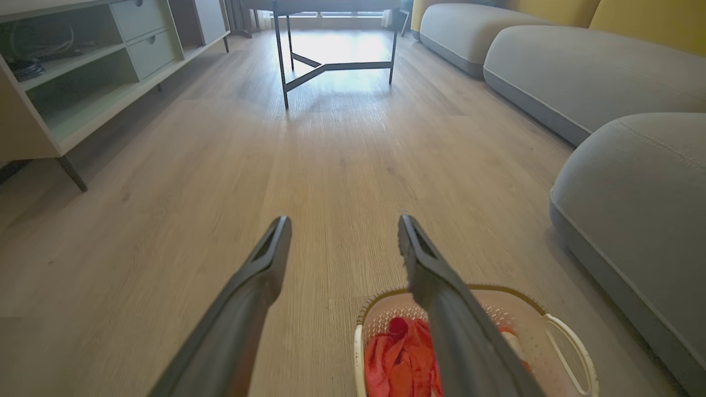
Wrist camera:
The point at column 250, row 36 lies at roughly 268.4 cm from the camera.
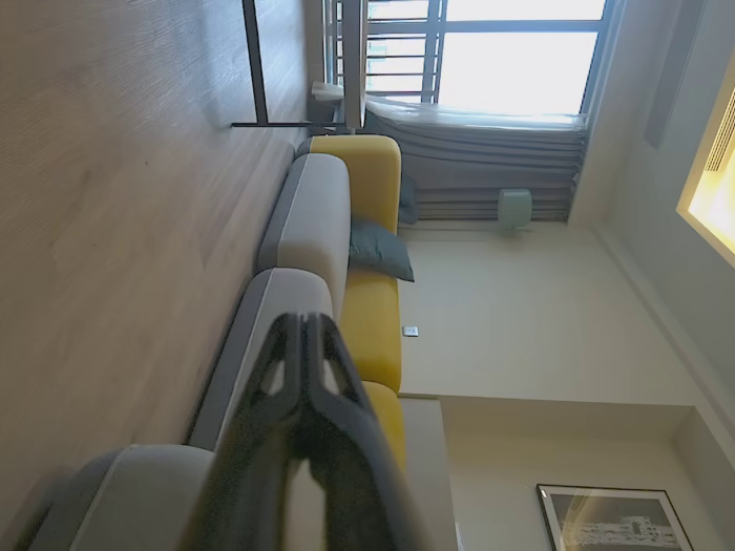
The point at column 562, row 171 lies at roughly 363.8 cm from the camera.
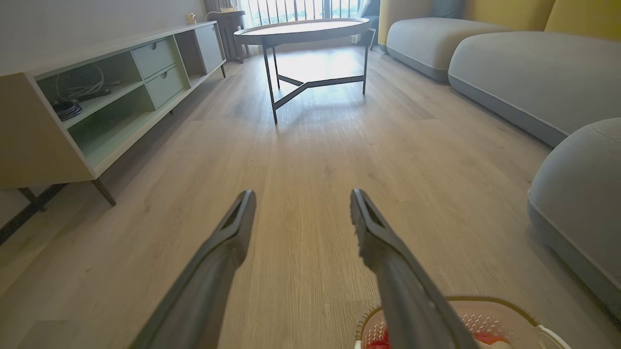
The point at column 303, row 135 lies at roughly 123.1 cm from the camera.
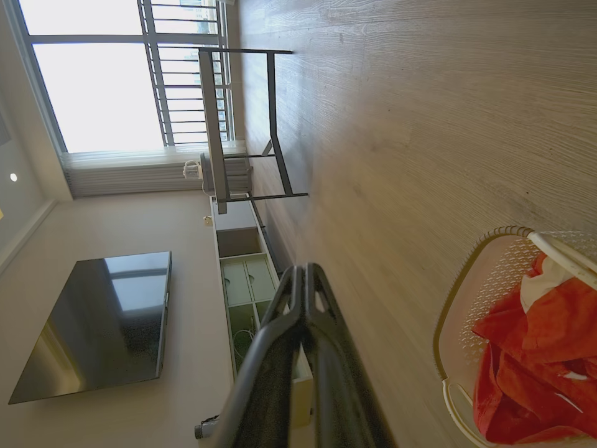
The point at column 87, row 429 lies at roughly 144.5 cm from the camera.
